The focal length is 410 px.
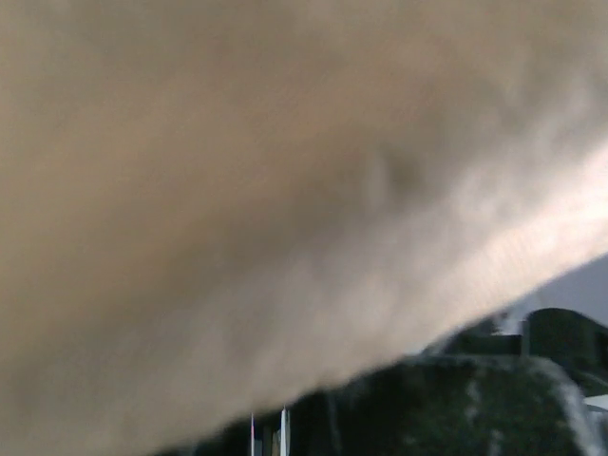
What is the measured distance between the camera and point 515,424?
0.103ft

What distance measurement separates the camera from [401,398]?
0.03 metres

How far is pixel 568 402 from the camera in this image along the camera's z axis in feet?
0.11

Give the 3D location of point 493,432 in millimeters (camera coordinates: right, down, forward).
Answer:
(14, 15, 31)

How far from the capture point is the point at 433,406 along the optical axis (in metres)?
0.03

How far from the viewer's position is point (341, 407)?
32 mm

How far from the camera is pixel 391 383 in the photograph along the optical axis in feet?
0.11

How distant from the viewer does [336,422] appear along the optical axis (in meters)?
0.03

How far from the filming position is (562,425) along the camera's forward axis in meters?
0.03

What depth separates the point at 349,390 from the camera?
3.2 centimetres
